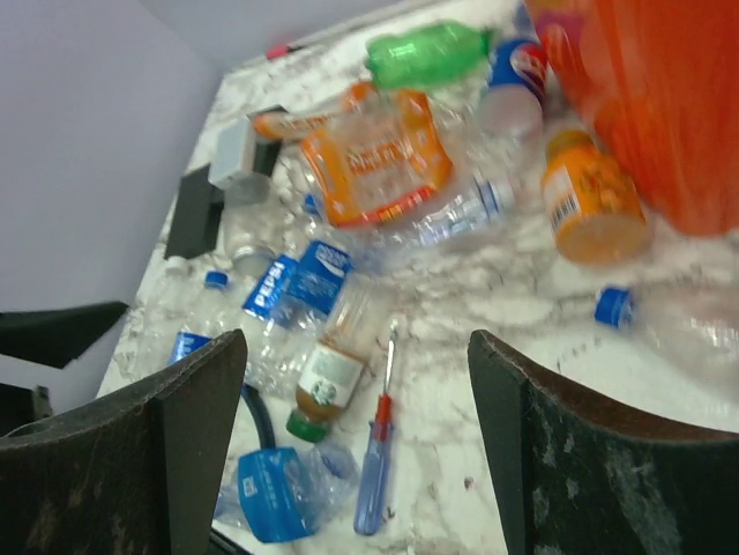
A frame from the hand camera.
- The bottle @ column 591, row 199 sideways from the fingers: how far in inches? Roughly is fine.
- Right 6 inches.
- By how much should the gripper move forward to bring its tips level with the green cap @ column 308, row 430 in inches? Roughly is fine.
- 3 inches.
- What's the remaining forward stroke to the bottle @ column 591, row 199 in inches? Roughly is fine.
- 7 inches.
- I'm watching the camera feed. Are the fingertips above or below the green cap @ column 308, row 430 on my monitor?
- Above.
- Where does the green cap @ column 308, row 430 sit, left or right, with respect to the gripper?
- Left.
